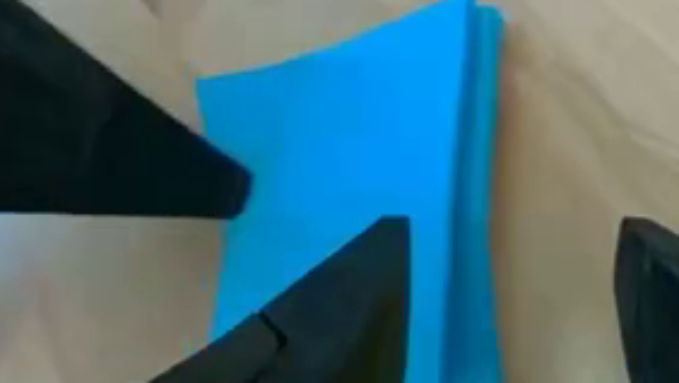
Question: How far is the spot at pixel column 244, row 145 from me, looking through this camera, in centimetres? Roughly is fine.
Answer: 18 centimetres

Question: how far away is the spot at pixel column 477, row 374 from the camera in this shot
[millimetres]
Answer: 127 millimetres

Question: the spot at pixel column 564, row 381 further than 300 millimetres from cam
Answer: No

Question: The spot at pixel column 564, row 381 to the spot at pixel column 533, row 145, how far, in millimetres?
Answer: 38 millimetres

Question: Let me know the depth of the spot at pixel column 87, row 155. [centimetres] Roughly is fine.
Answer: 16 centimetres

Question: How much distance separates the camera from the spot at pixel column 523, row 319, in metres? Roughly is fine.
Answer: 0.13 metres

